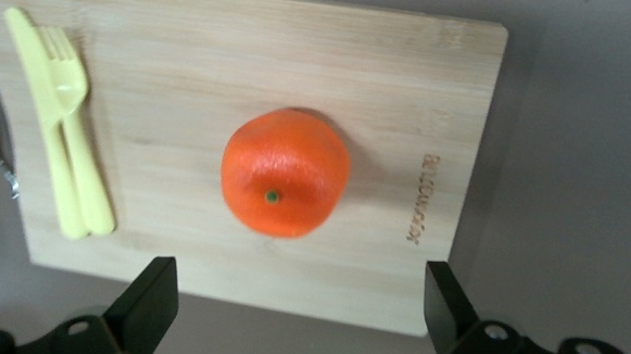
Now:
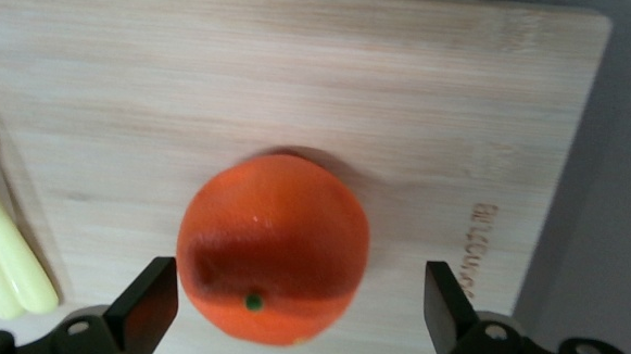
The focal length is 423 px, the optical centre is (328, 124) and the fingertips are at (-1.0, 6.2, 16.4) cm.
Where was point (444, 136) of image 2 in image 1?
[403, 103]
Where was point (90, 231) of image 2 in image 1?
[147, 170]
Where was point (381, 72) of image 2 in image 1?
[362, 57]
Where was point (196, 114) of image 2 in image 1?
[235, 82]
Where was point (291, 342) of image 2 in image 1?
[293, 234]
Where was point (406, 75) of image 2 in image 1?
[378, 60]
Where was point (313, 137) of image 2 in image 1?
[314, 101]
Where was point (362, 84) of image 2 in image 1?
[349, 65]
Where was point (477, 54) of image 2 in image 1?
[424, 48]
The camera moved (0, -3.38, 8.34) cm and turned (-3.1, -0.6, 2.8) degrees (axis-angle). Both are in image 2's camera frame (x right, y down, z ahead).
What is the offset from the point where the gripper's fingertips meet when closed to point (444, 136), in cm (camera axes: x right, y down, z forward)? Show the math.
Same point in image 1: (403, 103)
Lens distortion: small
With the camera's turn undone = (403, 103) rotated by (3.1, 0.6, -2.8) degrees = (406, 76)
Shift in y = 76 − 136 = -60 px
Pixels from centre = 76 − 124 = -48 px
Depth = (focal length × move down − pixels from centre × move ahead) / shift = (423 × (-3.38) − (-48) × 8.34) / (-60) = (-1429.74 − (-400.32)) / (-60) = -1029.42 / (-60) = 17.2 cm
Right of the camera = (x − centre x) × depth / focal length = (444 − 328) × 17.2 / 423 = 4.7 cm
Down from the camera = (y − centre y) × depth / focal length = (136 − 124) × 17.2 / 423 = 0.5 cm
From the fingertips = (right, down, depth) − fingertips = (4.7, 0.5, 17.2) − (-1.0, 6.2, 16.4) = (5.7, -5.7, 0.8) cm
If I closed now, would that point be between the fingertips? no
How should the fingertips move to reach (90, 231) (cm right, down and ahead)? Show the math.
Same point in image 1: (147, 170)
Lens distortion: small
With the camera's turn undone = (147, 170) rotated by (3.1, 0.6, -2.8) degrees = (155, 155)
Shift in y = 155 − 231 = -76 px
Pixels from centre = 155 − 124 = 31 px
Depth = (focal length × move down − pixels from centre × move ahead) / shift = (423 × (-3.38) − 31 × 8.34) / (-76) = (-1429.74 − 258.54) / (-76) = -1688.28 / (-76) = 22.2 cm
Right of the camera = (x − centre x) × depth / focal length = (90 − 328) × 22.2 / 423 = -12.5 cm
Down from the camera = (y − centre y) × depth / focal length = (231 − 124) × 22.2 / 423 = 5.6 cm
From the fingertips = (right, down, depth) − fingertips = (-12.5, 5.6, 22.2) − (-1.0, 6.2, 16.4) = (-11.5, -0.6, 5.8) cm
If I closed now, would that point be between the fingertips? no
